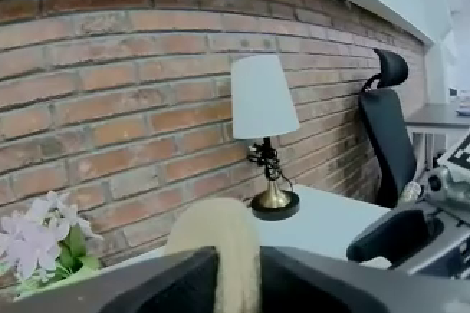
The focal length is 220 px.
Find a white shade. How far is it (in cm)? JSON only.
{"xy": [263, 108], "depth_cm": 45.4}
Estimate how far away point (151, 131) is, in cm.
46.3
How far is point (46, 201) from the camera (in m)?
0.305
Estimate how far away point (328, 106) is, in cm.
80.4
